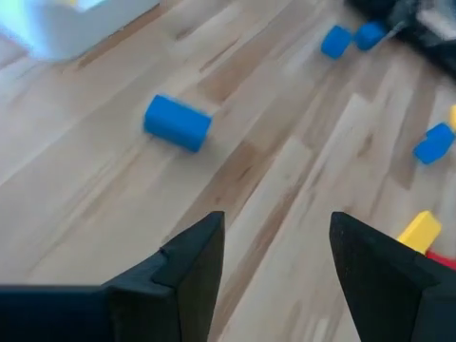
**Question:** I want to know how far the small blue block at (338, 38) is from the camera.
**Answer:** The distance between the lens and the small blue block at (338, 38) is 46.6 cm.

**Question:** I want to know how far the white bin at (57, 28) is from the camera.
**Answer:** The distance between the lens and the white bin at (57, 28) is 28.1 cm.

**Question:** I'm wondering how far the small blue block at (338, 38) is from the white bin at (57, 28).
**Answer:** The small blue block at (338, 38) lies at a distance from the white bin at (57, 28) of about 36.8 cm.

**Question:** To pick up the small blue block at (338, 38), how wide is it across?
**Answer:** A gripper closing on the small blue block at (338, 38) needs an opening of about 3.6 cm.

